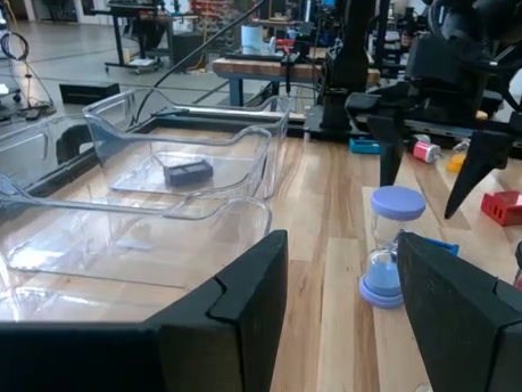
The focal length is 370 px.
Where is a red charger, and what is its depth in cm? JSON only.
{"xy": [513, 209], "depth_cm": 44.2}
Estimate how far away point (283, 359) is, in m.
0.246
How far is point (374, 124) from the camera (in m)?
0.349
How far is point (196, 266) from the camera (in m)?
0.324
